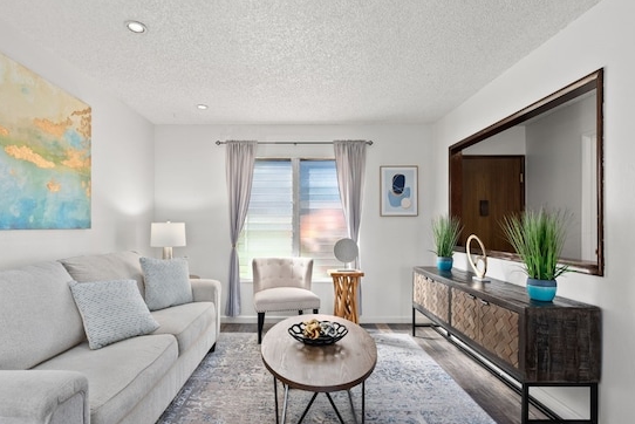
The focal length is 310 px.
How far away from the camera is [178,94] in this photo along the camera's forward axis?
3.06 meters

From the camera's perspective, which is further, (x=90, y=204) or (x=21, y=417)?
(x=90, y=204)

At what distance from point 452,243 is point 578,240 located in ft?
3.85

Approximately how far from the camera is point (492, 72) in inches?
111

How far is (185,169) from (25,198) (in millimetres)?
2091

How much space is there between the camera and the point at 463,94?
3310 mm

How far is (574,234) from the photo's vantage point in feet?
10.9

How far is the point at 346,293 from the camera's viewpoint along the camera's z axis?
3590mm

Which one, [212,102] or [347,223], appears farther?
[347,223]

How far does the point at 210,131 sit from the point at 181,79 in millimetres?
1298

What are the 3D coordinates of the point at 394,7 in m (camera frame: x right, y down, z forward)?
(0.44, -1.19, 1.94)

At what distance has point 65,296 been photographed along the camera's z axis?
5.87ft

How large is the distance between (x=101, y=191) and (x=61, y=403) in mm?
2348

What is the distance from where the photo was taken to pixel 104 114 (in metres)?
2.91

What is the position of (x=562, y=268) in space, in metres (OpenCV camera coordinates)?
(1.46, 0.35, 1.99)

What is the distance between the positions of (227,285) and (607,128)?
3.69 meters

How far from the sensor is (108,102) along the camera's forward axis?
9.76 feet

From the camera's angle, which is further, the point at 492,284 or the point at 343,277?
the point at 343,277

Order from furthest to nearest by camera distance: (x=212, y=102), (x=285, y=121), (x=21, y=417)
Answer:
(x=285, y=121), (x=212, y=102), (x=21, y=417)

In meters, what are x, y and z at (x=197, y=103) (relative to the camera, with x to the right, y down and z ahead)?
(-1.29, -1.14, 3.30)

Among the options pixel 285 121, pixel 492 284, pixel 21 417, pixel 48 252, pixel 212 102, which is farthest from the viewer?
pixel 285 121

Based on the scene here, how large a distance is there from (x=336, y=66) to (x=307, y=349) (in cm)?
214

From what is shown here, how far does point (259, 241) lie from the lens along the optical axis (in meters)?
4.08
